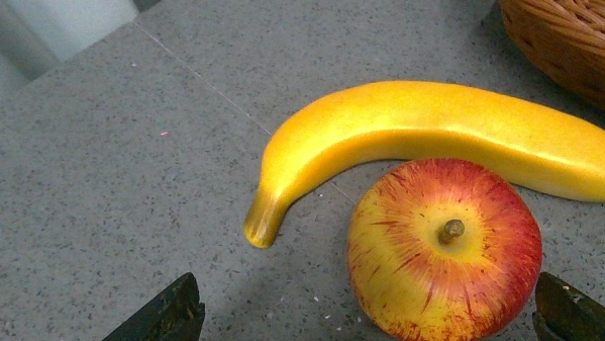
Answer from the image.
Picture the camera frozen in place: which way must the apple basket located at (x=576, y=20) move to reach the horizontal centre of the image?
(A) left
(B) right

(A) left

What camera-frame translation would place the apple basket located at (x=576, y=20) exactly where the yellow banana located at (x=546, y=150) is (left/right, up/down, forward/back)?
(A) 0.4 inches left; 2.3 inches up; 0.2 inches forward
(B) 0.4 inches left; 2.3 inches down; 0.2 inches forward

(B) 0.4 inches left; 2.3 inches down; 0.2 inches forward

